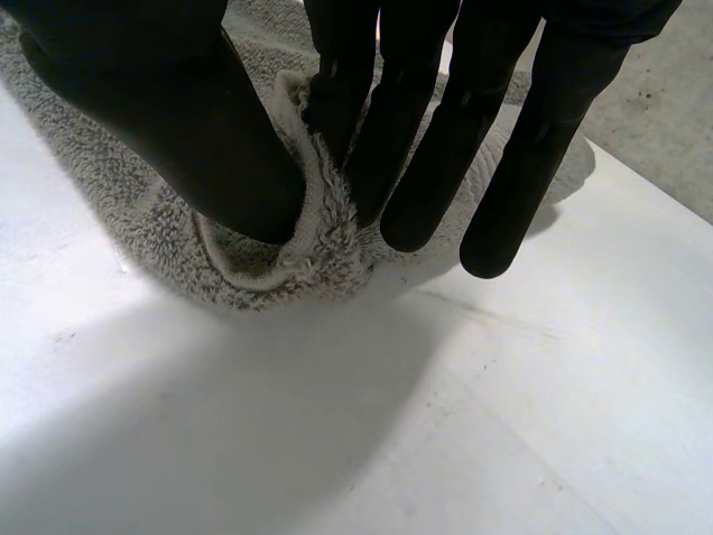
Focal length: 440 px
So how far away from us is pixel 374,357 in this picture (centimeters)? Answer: 16.3
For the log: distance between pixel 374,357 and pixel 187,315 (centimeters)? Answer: 6.7
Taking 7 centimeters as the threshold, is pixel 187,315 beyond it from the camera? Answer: yes
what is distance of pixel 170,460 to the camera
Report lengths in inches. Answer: 4.4
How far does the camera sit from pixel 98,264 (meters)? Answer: 0.143
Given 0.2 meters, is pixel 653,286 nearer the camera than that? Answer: no
